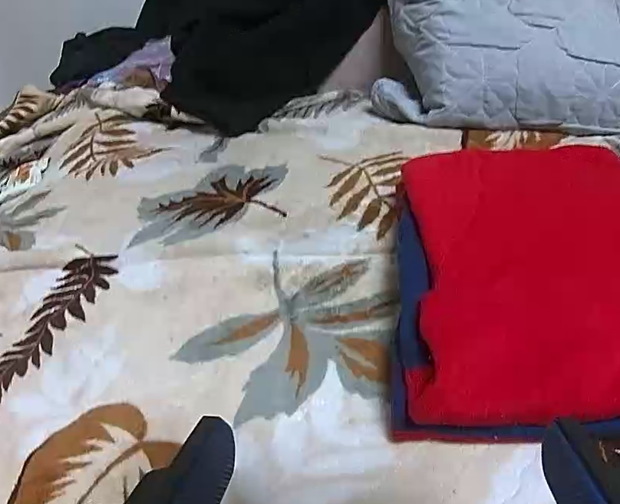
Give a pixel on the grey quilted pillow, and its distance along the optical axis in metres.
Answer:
[579,15], 0.412 metres

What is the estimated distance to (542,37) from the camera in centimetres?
41.5

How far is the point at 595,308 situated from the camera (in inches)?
8.89

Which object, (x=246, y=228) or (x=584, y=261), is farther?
(x=246, y=228)

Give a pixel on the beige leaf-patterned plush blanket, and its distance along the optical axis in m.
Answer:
[79, 323], 0.327 m

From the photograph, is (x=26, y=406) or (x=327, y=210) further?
(x=327, y=210)

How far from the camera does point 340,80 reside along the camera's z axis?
609mm

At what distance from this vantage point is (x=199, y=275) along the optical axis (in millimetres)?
349

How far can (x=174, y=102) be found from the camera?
0.579 metres

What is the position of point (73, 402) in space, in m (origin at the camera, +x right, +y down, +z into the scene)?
(-0.158, 0.092, 0.270)

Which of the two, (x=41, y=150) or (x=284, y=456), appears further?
(x=41, y=150)

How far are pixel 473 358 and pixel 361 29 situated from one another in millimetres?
497

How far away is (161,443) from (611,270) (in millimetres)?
284

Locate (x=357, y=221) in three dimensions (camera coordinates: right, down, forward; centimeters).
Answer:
(3.8, -2.5, 38.5)

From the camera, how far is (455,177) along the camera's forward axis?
1.068 feet

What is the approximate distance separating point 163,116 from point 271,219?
11.40 inches

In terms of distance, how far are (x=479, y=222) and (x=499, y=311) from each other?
0.246 ft

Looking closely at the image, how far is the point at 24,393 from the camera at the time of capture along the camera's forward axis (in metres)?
0.279

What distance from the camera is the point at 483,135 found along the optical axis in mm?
455
